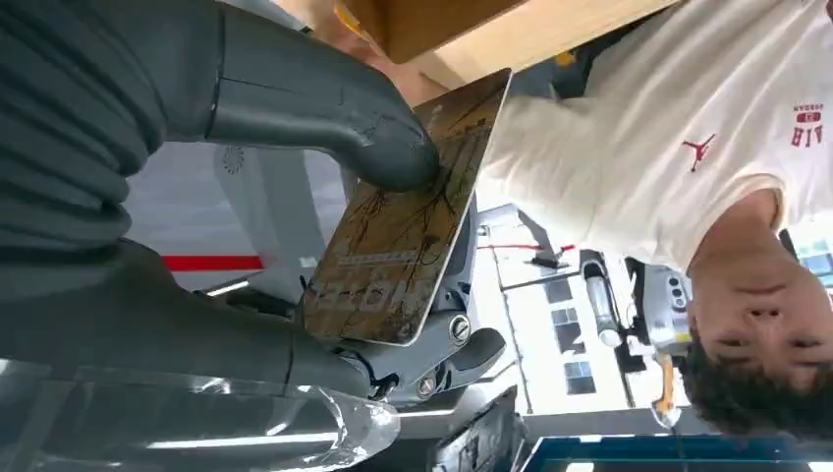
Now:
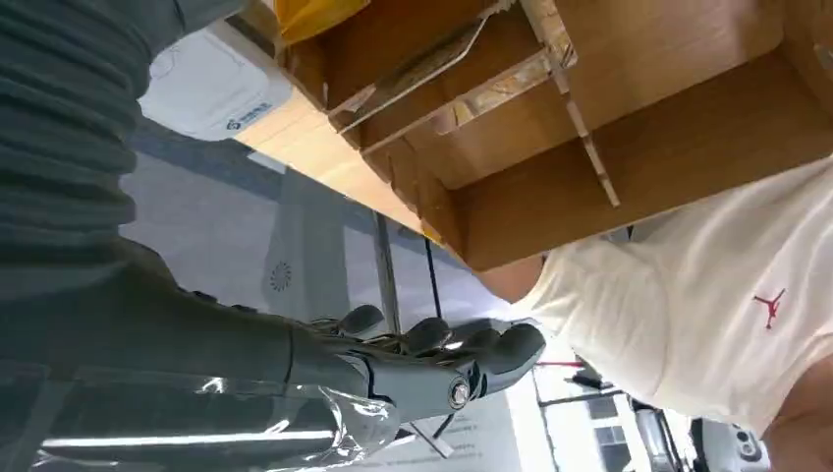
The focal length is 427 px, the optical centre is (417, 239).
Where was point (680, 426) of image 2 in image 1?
[625, 291]
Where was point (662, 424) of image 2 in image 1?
[609, 288]
